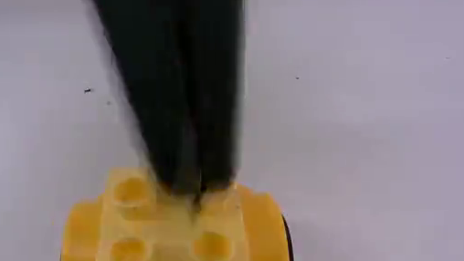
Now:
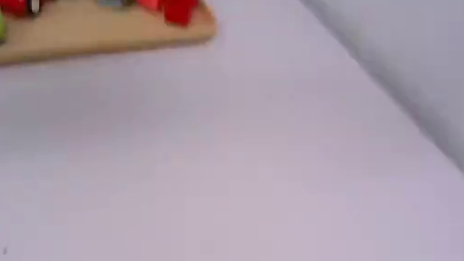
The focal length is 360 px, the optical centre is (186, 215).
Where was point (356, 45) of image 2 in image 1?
out of view
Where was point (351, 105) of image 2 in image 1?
out of view
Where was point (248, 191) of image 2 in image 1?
out of view
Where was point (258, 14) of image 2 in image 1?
out of view
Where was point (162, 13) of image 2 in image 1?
out of view
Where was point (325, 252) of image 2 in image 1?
out of view
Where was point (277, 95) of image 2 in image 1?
out of view
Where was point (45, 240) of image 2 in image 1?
hidden
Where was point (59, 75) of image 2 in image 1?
out of view
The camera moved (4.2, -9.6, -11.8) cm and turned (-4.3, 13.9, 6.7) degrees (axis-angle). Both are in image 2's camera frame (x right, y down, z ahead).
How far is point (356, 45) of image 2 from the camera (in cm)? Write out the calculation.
In image 1: out of view, so can't triangulate
Depth by eye ≈ 49.9 cm
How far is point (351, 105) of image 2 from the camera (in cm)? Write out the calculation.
In image 1: out of view, so can't triangulate
Depth by eye ≈ 41.9 cm
